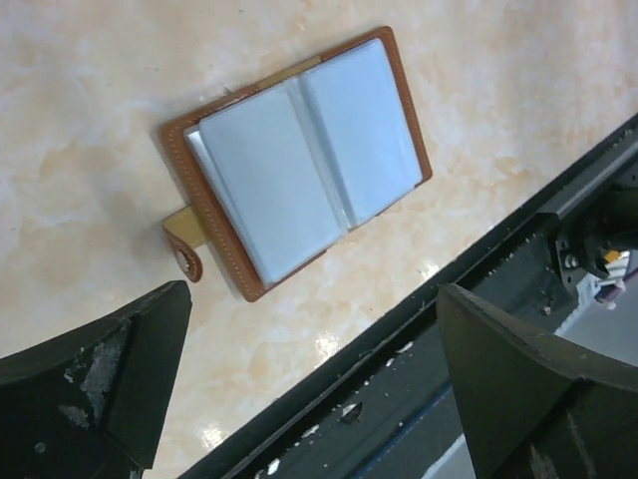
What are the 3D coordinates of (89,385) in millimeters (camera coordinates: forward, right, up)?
(83, -45, -29)

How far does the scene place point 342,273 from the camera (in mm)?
281

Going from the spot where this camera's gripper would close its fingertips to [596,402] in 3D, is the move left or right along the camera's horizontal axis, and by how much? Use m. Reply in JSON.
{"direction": "right", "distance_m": 0.046}

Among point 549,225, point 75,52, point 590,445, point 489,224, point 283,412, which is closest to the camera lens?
point 590,445

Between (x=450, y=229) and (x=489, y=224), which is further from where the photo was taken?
(x=489, y=224)

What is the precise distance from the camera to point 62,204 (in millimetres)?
188

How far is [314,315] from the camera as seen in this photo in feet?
0.900

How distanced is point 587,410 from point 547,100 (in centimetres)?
37.3

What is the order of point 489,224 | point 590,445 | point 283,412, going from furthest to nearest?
point 489,224
point 283,412
point 590,445

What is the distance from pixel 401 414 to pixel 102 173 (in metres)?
0.269

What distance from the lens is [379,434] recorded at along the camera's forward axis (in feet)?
1.057

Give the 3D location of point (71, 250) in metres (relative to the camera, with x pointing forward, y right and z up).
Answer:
(0.193, -0.113, -0.005)

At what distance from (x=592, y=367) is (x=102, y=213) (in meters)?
0.196

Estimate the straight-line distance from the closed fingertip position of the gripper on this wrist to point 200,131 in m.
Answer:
0.106

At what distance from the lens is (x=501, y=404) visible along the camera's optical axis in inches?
3.87

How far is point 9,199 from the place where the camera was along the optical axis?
0.582 feet

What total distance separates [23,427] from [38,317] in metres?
0.151

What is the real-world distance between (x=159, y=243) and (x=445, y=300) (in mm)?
143

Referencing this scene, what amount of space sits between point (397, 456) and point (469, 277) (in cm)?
15.3

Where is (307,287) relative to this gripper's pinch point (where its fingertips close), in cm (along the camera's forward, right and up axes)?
(11.9, -0.4, -1.1)

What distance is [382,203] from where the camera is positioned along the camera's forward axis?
0.277 metres

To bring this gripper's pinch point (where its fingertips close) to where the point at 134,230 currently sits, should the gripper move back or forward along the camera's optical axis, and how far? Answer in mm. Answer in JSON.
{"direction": "forward", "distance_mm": 58}

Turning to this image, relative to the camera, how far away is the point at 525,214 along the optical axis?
38.8cm

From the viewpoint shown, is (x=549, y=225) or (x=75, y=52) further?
(x=549, y=225)

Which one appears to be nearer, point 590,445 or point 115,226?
point 590,445

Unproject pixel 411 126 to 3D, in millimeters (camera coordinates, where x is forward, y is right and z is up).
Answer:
(286, 61, 75)

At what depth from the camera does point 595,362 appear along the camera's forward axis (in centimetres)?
8.1
